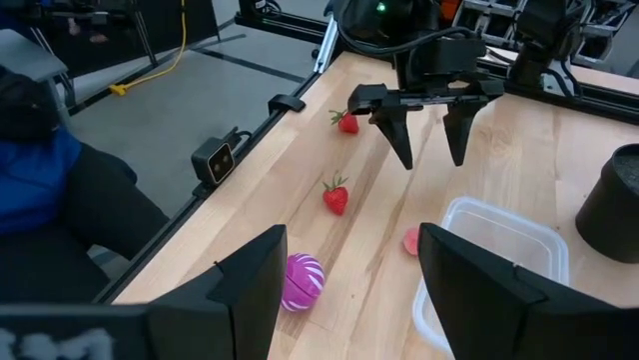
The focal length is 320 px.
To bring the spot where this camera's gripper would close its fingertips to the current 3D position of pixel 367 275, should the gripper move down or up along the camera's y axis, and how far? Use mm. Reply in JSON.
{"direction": "down", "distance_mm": 85}

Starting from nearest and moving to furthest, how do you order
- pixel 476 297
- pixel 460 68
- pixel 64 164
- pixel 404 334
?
pixel 476 297 → pixel 404 334 → pixel 460 68 → pixel 64 164

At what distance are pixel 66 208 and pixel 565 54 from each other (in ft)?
3.327

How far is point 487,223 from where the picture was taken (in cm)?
36.2

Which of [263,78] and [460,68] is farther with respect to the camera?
[263,78]

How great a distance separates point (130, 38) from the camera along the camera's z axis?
2.112 m

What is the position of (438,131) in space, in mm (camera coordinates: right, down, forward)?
(194, -81, 526)

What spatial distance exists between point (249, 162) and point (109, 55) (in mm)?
2211

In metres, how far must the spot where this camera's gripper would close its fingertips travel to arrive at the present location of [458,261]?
0.039

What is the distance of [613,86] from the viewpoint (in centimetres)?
62.2

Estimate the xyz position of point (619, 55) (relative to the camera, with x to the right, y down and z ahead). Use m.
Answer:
(1.778, -0.746, 1.901)

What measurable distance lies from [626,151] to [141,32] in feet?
8.223

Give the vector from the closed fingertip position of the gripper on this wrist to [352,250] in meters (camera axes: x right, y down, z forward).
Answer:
(0.027, 0.061, 0.265)

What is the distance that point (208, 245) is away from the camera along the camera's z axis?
0.372 metres

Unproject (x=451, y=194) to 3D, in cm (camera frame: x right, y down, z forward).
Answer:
(17.8, 1.8, 43.6)

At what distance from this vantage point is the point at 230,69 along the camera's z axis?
2226 mm

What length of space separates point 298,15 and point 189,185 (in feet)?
3.409

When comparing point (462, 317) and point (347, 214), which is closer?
point (462, 317)

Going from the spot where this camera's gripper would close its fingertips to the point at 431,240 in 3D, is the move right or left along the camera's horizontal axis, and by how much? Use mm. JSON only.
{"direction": "right", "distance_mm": 22}

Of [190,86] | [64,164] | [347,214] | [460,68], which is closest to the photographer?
[460,68]

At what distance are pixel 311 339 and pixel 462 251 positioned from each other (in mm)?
268

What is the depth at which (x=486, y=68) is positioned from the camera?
0.635 meters

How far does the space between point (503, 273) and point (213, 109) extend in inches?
79.45

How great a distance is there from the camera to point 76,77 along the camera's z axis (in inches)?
79.76

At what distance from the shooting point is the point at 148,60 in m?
2.253

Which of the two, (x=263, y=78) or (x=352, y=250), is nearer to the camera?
(x=352, y=250)

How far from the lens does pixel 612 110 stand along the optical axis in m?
0.556
